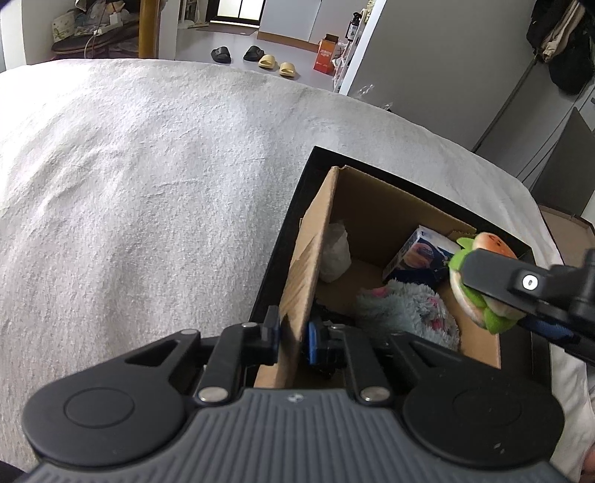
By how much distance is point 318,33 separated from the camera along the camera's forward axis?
183.6cm

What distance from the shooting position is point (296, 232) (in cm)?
25.2

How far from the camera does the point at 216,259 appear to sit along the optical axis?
0.238m

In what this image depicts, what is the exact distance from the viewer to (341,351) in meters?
0.091

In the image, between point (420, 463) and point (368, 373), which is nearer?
point (420, 463)

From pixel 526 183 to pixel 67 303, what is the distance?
1.585 metres

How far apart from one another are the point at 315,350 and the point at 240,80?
52.4 centimetres

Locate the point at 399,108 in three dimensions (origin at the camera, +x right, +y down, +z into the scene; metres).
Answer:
(0.575, -0.757, 1.294)

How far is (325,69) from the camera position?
1.657 metres

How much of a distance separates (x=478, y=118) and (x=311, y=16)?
5.218 ft

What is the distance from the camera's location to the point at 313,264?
0.140m

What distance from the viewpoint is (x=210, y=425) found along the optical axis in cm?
4.8

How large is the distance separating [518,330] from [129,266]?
0.470 meters

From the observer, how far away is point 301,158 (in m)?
0.360

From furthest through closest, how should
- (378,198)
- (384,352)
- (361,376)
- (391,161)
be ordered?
(391,161) → (378,198) → (384,352) → (361,376)

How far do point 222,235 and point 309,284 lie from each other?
144mm

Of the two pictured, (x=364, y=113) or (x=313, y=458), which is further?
(x=364, y=113)

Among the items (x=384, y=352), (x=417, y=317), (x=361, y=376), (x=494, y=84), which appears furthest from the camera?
(x=494, y=84)

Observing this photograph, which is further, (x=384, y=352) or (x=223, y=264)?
(x=223, y=264)

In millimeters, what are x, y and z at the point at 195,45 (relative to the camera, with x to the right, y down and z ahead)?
(-782, -1595, 1645)

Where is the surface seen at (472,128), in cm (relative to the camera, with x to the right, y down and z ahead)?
(106.6, -70.8, 128.3)

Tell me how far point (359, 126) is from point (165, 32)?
141.5cm

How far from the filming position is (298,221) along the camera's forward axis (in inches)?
10.20
